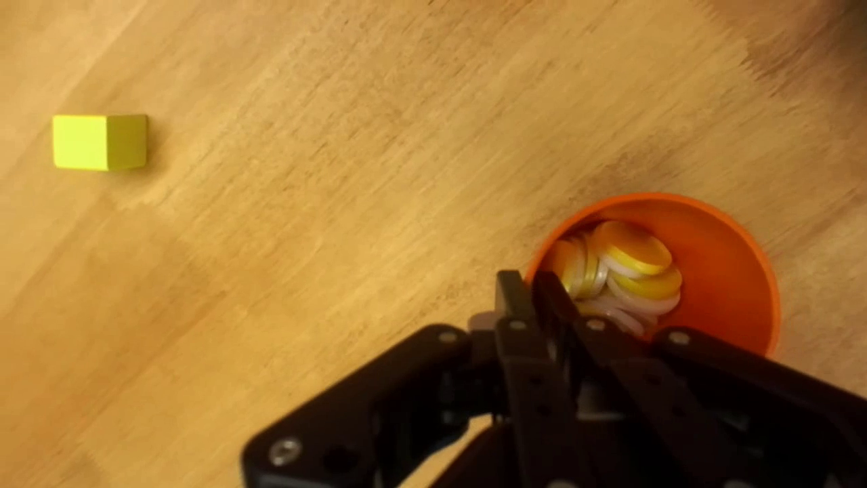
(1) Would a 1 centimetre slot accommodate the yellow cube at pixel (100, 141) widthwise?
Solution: Nope.
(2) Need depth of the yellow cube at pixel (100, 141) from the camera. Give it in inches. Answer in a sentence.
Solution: Along the camera's viewing axis, the yellow cube at pixel (100, 141) is 10.3 inches out.
